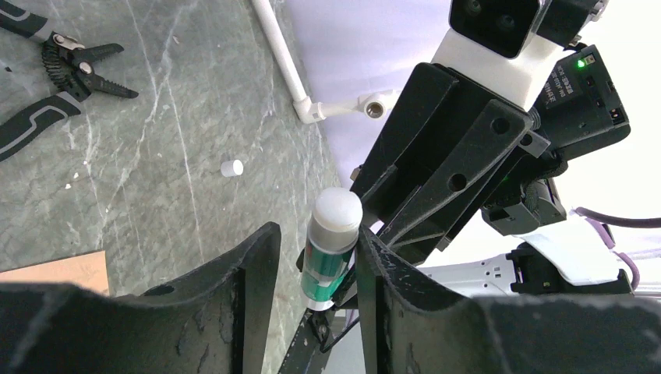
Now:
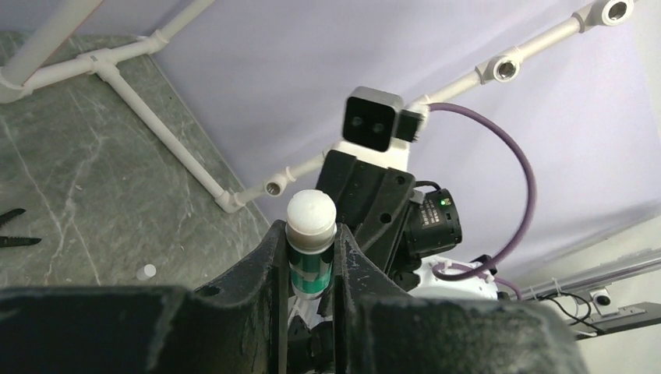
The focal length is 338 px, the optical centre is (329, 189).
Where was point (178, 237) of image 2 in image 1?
[259, 135]
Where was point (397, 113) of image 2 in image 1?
moved
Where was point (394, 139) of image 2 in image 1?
moved
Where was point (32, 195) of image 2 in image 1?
[129, 31]
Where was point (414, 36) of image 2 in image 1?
out of view
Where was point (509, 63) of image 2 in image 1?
out of view
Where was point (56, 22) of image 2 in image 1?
out of view
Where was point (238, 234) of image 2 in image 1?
[306, 149]
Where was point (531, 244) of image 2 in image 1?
hidden
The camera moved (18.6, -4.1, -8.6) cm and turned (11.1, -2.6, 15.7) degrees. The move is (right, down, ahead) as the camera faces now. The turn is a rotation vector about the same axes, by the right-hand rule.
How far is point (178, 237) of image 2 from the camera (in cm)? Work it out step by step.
In image 1: (259, 135)
Lens distortion: small
With the camera's turn undone = (259, 135) rotated by (-11.1, 2.6, -15.7) degrees = (272, 219)
Shift in x = 272 - 178 = 94 px
Pixels from centre = 272 - 329 = -57 px
Depth = (focal length × move right - pixels from centre × move ahead) / shift = (338 × 18.6 - (-57) × (-8.6)) / 94 = (6286.8 - 490.2) / 94 = 5796.6 / 94 = 61.7 cm
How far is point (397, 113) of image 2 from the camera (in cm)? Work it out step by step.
In image 1: it moved, so can't triangulate
Depth by eye ≈ 25.5 cm
